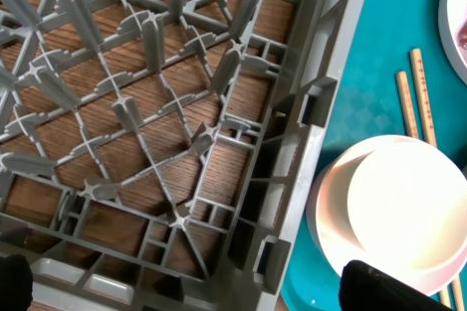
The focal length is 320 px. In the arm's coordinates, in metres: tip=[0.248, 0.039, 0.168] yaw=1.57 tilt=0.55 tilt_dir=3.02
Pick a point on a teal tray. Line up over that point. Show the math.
Teal tray: pixel (397, 28)
Where the gripper would land: (170, 220)
Gap right in the image ≈ 0.204 m
Gap up in the image ≈ 0.172 m
Image right, in the arm's axes = (cos(yaw), sin(yaw)) = (cos(1.57), sin(1.57)) = (0.001, 1.000)
Image up, in the arm's axes = (-sin(yaw), cos(yaw)) = (-1.000, 0.001)
Move = gap right × image right + gap up × image up = 0.204 × (0.001, 1.000) + 0.172 × (-1.000, 0.001) = (-0.172, 0.204) m
Target = tip + move = (0.248, 0.039) + (-0.172, 0.204) = (0.076, 0.243) m
Distance to move = √((-0.172)² + 0.204²) = 0.267 m
Already lined up (within 0.02 m)? 0.267 ≥ 0.02, so no
